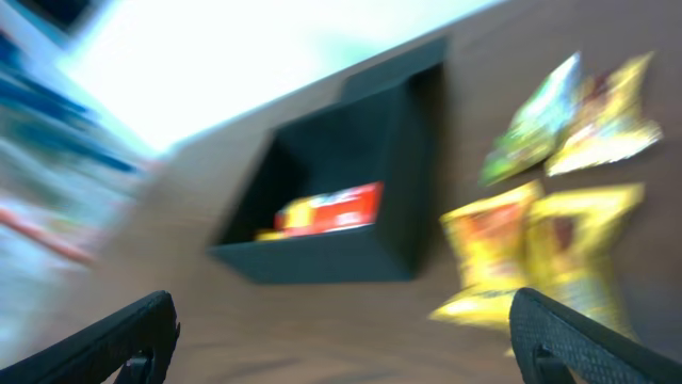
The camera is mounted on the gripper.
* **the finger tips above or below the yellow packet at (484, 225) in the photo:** Below
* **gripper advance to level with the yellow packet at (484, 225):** 138 millimetres
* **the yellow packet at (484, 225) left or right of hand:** Right
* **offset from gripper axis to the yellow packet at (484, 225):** 102 millimetres right, 51 millimetres down
